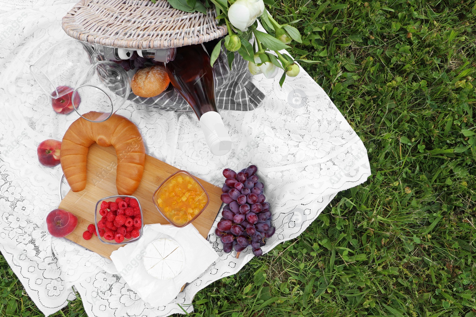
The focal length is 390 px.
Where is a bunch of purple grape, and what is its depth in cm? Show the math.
Pixel: (244, 212)
Opposite edges: (237, 256), (242, 169)
Size in the image = sqrt((242 - 237)**2 + (256 - 169)**2) = 87 px
Actual size ~ 18.1 cm
Depth = focal length * actual size / size in the image = 390 * 18.1 / 87 = 81.1 cm
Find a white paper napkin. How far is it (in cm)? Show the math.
Pixel: (152, 284)
Opposite edges: (122, 276), (211, 246)
Size in the image = sqrt((211 - 122)**2 + (276 - 246)**2) = 94 px
Actual size ~ 20.1 cm
Depth = focal length * actual size / size in the image = 390 * 20.1 / 94 = 83.4 cm
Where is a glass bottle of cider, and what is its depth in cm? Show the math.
Pixel: (199, 93)
Opposite edges: (181, 47), (223, 154)
Size in the image = sqrt((223 - 181)**2 + (154 - 47)**2) = 115 px
Actual size ~ 20.3 cm
Depth = focal length * actual size / size in the image = 390 * 20.3 / 115 = 68.8 cm
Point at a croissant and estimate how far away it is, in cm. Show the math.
Pixel: (106, 138)
Opposite edges: (62, 144), (145, 157)
Size in the image = sqrt((145 - 62)**2 + (157 - 144)**2) = 84 px
Actual size ~ 18.2 cm
Depth = focal length * actual size / size in the image = 390 * 18.2 / 84 = 84.5 cm
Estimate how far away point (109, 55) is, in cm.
67.3
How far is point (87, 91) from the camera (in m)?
0.667
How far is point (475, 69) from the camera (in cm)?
97.1
